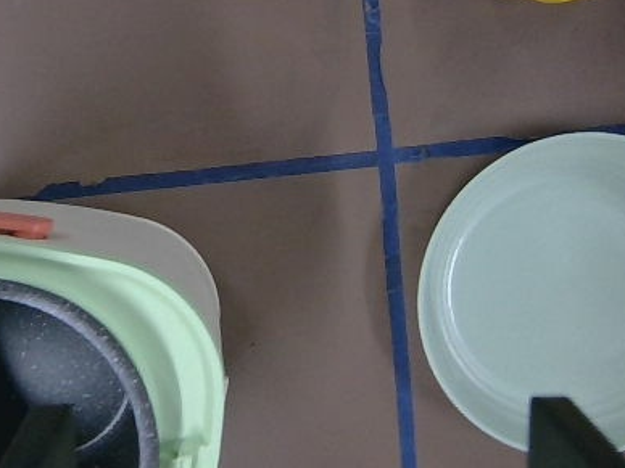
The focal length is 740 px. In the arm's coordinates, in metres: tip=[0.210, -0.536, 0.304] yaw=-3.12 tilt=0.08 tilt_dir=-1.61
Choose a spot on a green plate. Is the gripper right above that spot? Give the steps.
Green plate: at (582, 279)
Going straight down, the gripper lands at: (259, 232)
Error right in the image ≈ 0.200 m
Error up in the image ≈ -0.030 m
Image right, in the arm's axes = (cos(yaw), sin(yaw)) = (cos(-3.12), sin(-3.12)) = (-1.000, -0.022)
Image up, in the arm's axes = (-sin(yaw), cos(yaw)) = (0.022, -1.000)
Move = error right * image right + error up * image up = 0.200 * (-1.000, -0.022) + (-0.030) * (0.022, -1.000) = (-0.201, 0.026) m
New position = tip + move = (0.210, -0.536) + (-0.201, 0.026) = (0.009, -0.510) m
Length of the move = sqrt((-0.201)^2 + 0.026^2) = 0.203 m
Lined up (within 0.02 m)? 0.203 >= 0.02, so no
